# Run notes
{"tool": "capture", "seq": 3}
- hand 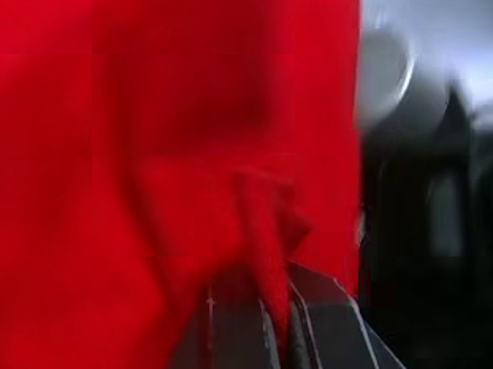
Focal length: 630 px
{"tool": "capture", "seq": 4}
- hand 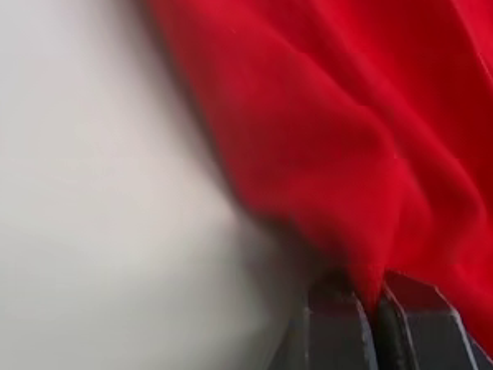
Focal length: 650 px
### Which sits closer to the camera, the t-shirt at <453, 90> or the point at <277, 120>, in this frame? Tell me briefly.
The closer one is the point at <277, 120>.

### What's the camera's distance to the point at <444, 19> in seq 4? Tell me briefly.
It's roughly 5.1in from the lens.

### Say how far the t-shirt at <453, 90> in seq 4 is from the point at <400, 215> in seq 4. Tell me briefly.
Estimated: 1.7in.

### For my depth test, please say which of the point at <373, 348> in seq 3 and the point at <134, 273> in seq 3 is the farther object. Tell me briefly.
The point at <134, 273> in seq 3.

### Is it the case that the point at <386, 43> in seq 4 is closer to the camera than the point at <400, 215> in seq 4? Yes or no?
no

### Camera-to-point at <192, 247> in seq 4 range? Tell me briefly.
Close to 3.8in.

